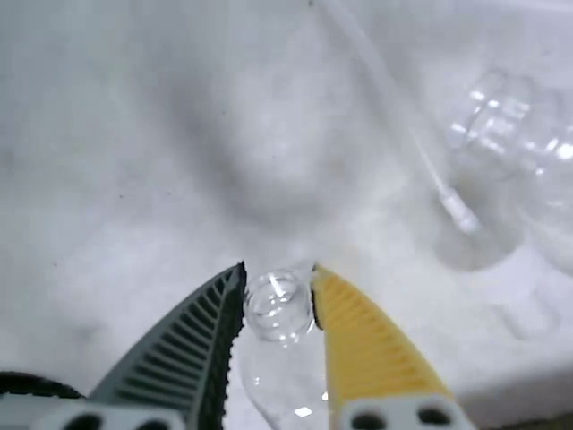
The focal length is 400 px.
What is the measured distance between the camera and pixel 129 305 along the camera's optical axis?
0.567ft

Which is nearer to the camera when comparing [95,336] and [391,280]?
[391,280]

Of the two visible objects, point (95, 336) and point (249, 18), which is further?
point (95, 336)

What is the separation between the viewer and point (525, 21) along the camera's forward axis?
10.0 centimetres

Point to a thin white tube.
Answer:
(455, 208)

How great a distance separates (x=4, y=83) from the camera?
126 mm

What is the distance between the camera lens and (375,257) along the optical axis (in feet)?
0.47

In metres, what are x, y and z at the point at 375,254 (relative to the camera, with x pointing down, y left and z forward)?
(0.014, -0.031, 0.142)

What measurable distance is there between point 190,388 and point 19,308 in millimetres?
133

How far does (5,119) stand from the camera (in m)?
0.13

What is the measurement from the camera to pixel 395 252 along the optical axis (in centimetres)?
14.0

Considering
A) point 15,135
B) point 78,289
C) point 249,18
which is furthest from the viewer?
point 78,289

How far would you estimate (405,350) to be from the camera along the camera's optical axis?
0.10 m

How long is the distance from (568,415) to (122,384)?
0.619ft

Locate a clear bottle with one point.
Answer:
(279,313)

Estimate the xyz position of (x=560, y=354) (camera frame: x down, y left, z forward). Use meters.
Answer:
(0.053, -0.105, 0.155)

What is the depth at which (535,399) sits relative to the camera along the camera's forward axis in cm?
17.1

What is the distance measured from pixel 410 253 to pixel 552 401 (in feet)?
0.33
